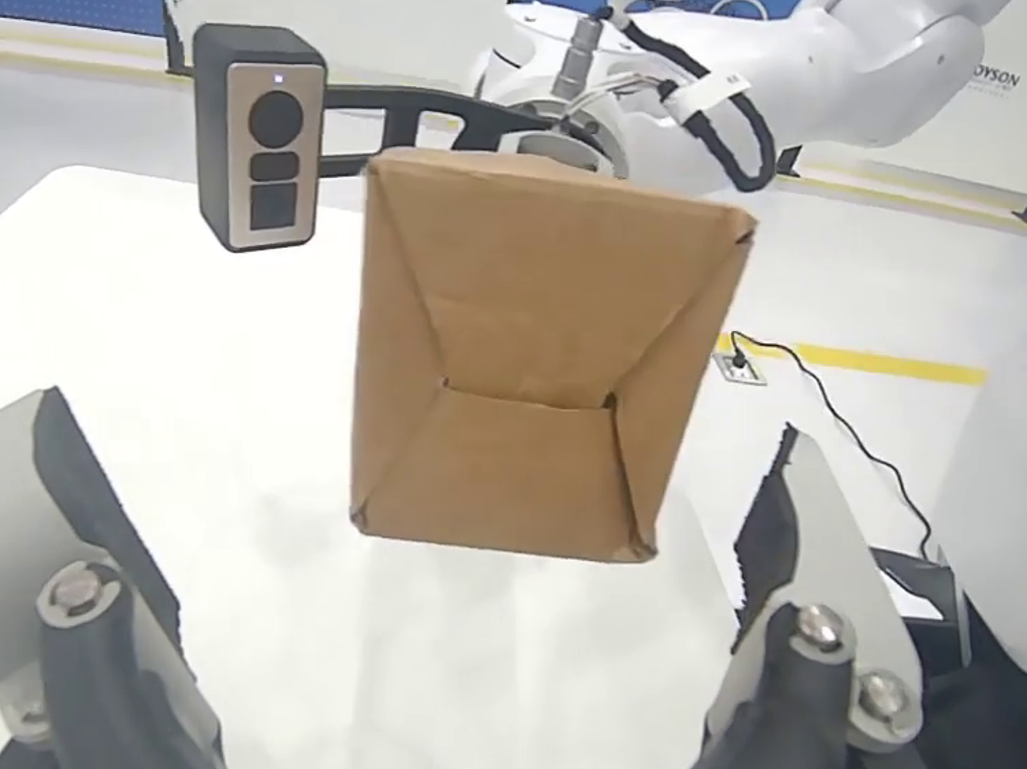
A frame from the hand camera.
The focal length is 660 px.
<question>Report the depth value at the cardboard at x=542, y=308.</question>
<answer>around 5.3 inches</answer>
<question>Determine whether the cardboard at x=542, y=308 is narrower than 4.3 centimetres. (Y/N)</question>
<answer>N</answer>
